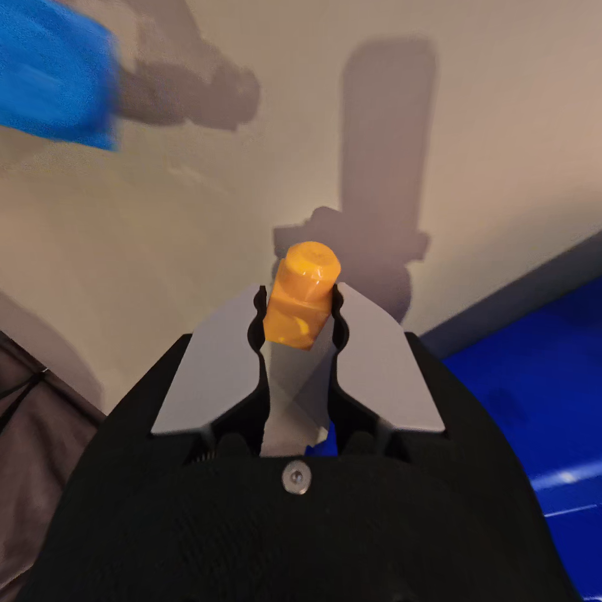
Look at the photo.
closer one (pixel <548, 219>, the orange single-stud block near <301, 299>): orange single-stud block near <301, 299>
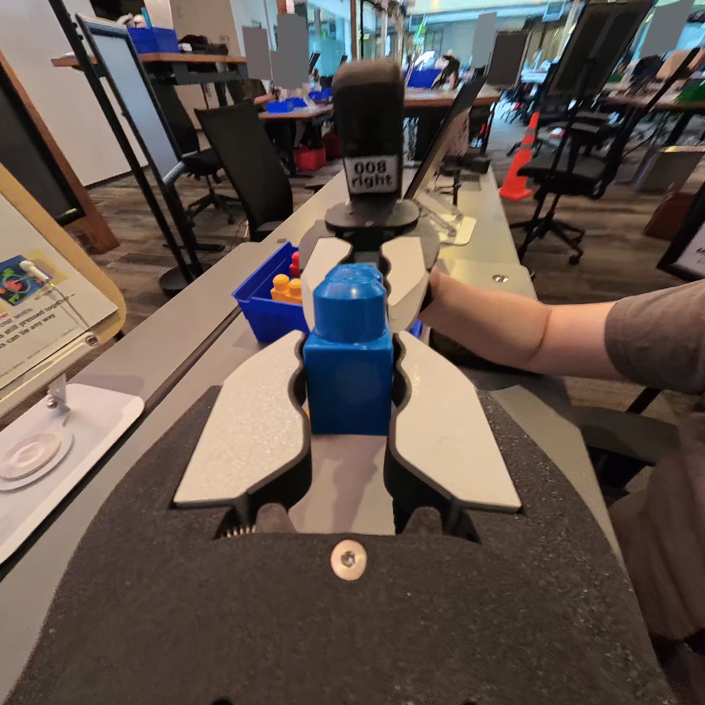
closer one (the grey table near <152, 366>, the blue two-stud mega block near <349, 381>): blue two-stud mega block
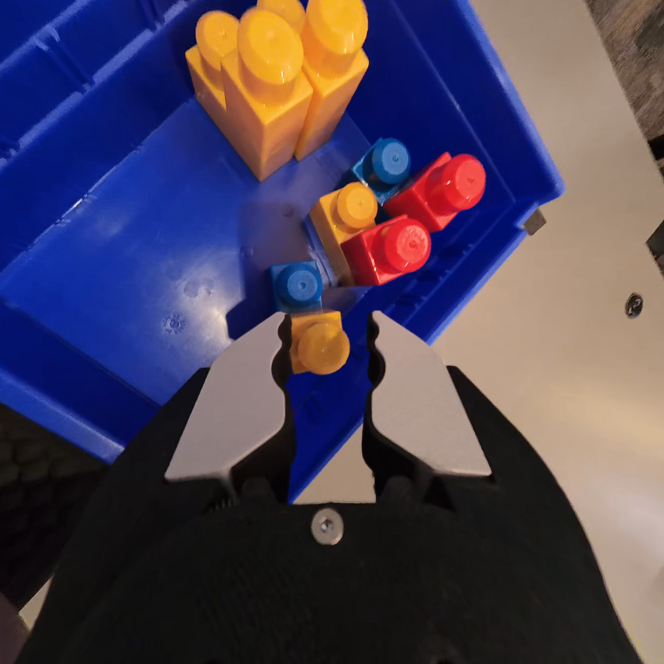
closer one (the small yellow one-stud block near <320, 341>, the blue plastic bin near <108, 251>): small yellow one-stud block
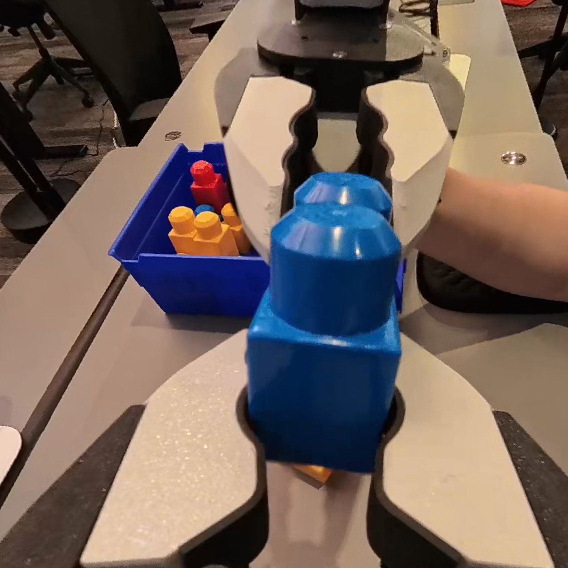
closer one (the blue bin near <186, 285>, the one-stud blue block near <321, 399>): one-stud blue block
